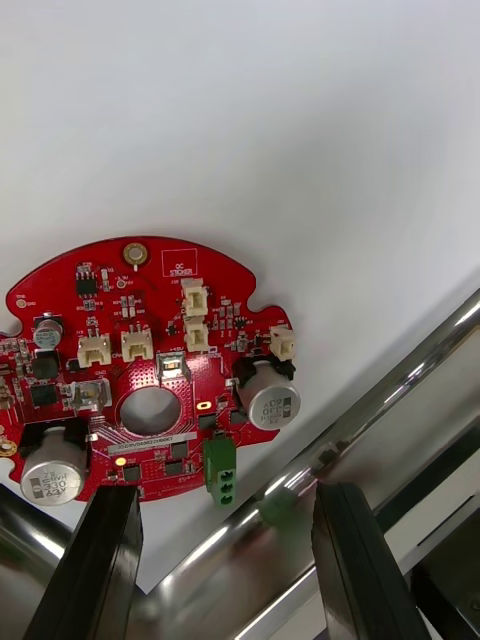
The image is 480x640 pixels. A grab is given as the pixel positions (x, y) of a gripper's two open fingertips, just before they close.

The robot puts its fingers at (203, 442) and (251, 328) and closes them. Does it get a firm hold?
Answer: No

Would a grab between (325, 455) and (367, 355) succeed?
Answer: No

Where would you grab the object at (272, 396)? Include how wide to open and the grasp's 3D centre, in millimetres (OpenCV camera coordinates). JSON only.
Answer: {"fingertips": [[200, 373], [319, 365]], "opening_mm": 38, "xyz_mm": [10, 18, 118]}

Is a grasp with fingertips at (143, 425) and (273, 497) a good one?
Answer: No

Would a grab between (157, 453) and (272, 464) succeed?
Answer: Yes

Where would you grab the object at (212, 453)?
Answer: [[167, 462], [261, 462]]

